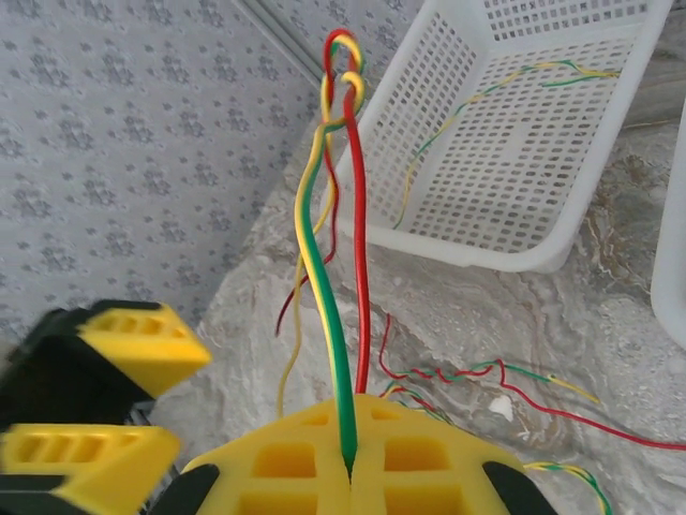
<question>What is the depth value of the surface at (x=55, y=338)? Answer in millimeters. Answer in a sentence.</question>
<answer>Seen from the camera, the surface at (x=55, y=338) lies at a depth of 209 millimetres.</answer>
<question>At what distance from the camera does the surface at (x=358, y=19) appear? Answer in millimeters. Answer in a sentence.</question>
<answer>Relative to the camera, the surface at (x=358, y=19) sits at a depth of 657 millimetres.</answer>
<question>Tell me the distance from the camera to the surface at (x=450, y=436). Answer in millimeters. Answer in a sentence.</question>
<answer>The estimated depth of the surface at (x=450, y=436) from the camera is 71 millimetres.</answer>
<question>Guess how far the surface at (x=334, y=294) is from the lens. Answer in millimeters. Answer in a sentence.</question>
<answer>The surface at (x=334, y=294) lies at roughly 537 millimetres from the camera.</answer>
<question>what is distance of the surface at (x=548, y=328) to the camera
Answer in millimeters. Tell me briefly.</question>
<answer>The surface at (x=548, y=328) sits 352 millimetres from the camera.</answer>
